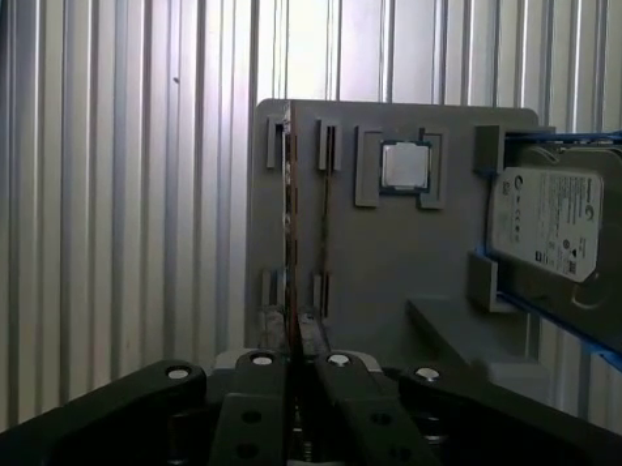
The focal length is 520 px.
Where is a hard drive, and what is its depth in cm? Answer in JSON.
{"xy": [565, 222], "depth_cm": 28.4}
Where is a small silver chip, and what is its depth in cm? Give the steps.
Position in the image: (404, 165)
Endpoints: (380, 167), (429, 167)
Size in the image = 429 - 380 = 49 px
True size ≈ 3.4 cm
Distance from the camera = focal length · true size / size in the image = 520 · 3.4 / 49 = 36.1 cm
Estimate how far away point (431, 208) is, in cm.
36.9
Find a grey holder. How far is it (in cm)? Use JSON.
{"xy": [382, 274], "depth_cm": 37.9}
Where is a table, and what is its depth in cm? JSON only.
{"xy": [135, 170], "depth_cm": 38.4}
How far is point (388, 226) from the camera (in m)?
0.378
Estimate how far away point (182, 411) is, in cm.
10.3
